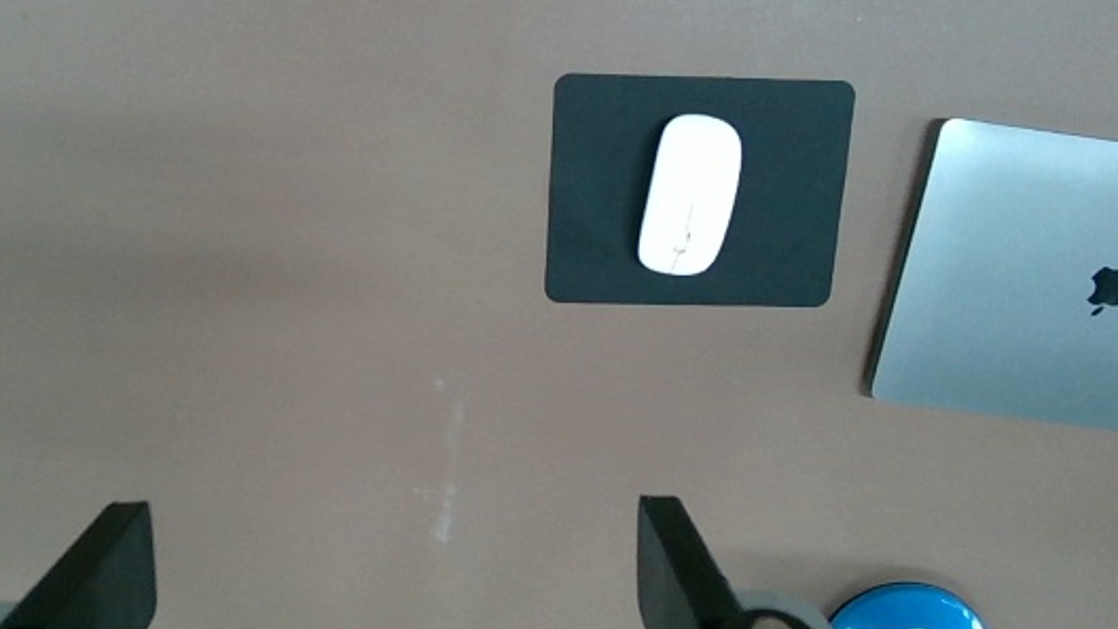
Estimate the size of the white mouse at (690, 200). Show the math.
True size: about 10.9 cm
Edge pixels: (676, 273), (707, 118)
Apparent size = sqrt((707 - 676)^2 + (273 - 118)^2) = 158 px
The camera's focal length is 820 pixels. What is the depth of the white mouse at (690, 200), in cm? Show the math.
Depth = focal length * true size / apparent size = 820 * 10.9 / 158 = 56.6 cm
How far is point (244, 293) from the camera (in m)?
0.588
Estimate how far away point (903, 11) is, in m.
0.552
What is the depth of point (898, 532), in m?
0.640
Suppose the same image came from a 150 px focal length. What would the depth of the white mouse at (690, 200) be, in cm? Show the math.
Depth = focal length * true size / apparent size = 150 * 10.9 / 158 = 10.3 cm
